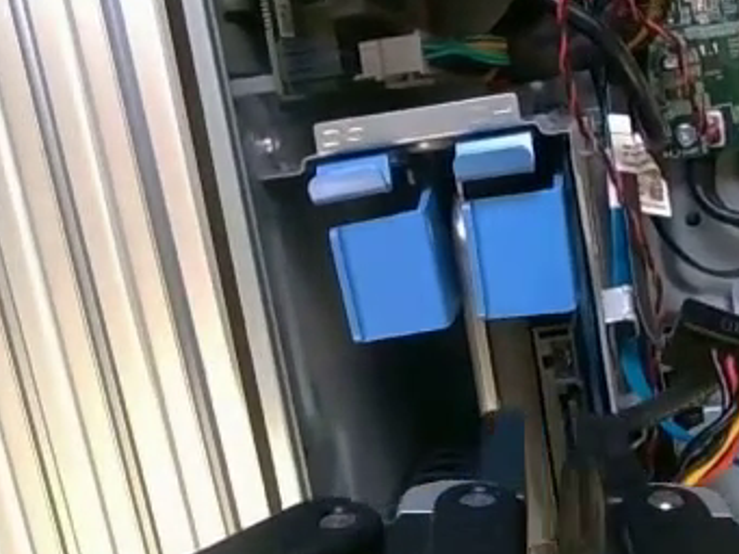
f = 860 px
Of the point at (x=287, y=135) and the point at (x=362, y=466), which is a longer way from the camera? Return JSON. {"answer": "point at (x=362, y=466)"}
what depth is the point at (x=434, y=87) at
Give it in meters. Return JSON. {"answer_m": 0.250}
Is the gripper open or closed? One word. Open
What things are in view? Two blue plastic parts, a metal bay, a ridged metal surface, colored wires, a white connector, a green circuit board and dark gripper parts.
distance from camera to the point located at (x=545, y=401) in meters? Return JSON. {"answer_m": 0.190}
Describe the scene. The view looks down into what appears to be an opened computer or electronics chassis, with two blue plastic tabbed parts in a dark metal bay. A ridged, shiny metal surface fills the left side, and colored wires and part of a green circuit board are on the right. Dark gripper parts reach in from the bottom edge.
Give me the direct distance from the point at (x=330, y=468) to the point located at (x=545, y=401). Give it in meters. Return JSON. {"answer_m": 0.060}
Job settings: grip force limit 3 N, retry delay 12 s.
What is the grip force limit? 3 N
